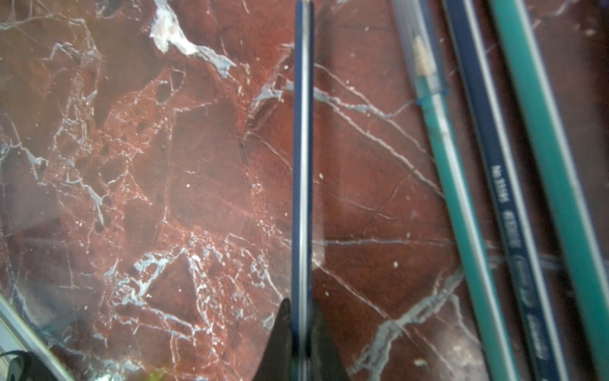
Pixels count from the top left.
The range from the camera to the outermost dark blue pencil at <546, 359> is three inches.
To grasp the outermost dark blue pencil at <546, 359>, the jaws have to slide right.
